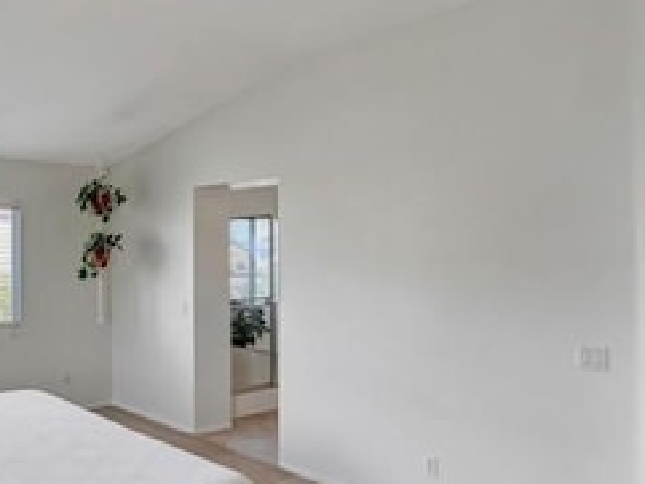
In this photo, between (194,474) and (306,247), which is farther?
(306,247)

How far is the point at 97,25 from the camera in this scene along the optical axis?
11.2 feet

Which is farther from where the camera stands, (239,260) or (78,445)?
(239,260)

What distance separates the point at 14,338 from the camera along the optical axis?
17.4 ft

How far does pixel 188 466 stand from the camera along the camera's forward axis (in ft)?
8.80

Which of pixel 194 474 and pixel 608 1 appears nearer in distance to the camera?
pixel 194 474

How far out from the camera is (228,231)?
18.5 ft

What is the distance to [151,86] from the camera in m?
4.42

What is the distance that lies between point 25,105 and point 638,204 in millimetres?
3533

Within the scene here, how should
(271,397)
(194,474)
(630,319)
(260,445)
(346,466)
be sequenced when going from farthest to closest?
1. (271,397)
2. (260,445)
3. (346,466)
4. (630,319)
5. (194,474)

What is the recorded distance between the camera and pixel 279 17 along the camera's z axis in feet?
12.4

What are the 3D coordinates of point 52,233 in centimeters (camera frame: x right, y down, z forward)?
(-250, -8, 561)

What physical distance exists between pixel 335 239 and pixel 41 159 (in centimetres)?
285

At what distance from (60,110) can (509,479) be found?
359 cm

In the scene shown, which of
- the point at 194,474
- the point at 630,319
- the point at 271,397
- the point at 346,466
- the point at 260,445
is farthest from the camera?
the point at 271,397

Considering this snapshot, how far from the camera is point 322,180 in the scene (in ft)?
14.8

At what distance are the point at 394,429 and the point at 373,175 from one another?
1528 mm

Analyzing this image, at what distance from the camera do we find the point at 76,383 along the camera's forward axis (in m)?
5.77

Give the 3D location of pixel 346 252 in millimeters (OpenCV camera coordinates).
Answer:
(76, 67, 4412)

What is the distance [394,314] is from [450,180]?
0.84 metres

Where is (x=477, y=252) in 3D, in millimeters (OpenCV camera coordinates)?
(725, 56, 3910)

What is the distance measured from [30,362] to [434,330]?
3.50m

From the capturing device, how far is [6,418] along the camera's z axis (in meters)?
3.15
